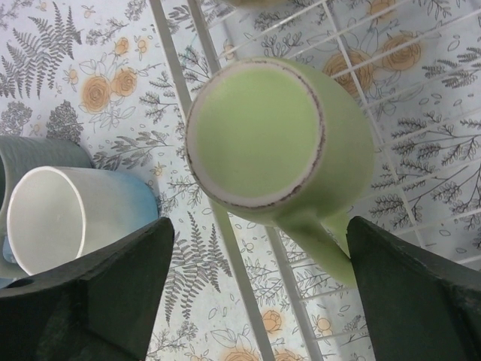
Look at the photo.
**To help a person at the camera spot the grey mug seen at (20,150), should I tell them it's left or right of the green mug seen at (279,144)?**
left

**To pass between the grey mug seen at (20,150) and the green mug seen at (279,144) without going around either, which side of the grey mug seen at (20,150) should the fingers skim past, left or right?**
right

